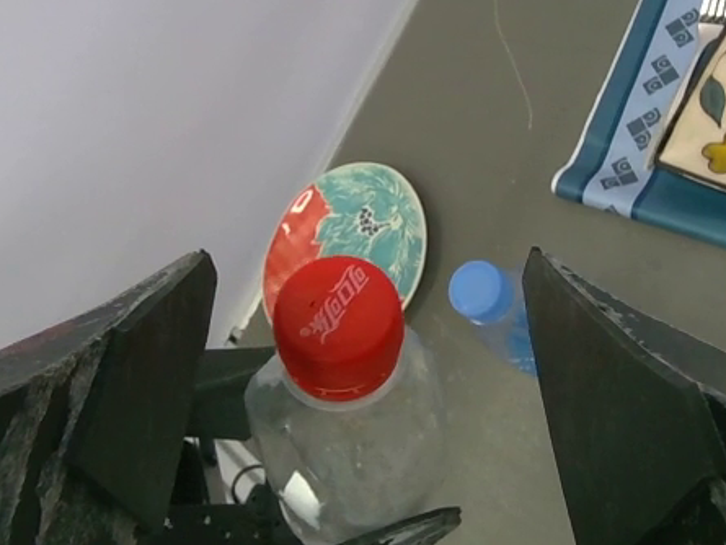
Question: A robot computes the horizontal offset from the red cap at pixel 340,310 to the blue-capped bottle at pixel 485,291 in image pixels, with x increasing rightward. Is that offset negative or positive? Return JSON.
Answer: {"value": "positive"}

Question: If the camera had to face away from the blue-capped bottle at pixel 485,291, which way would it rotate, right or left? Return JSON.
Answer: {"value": "left"}

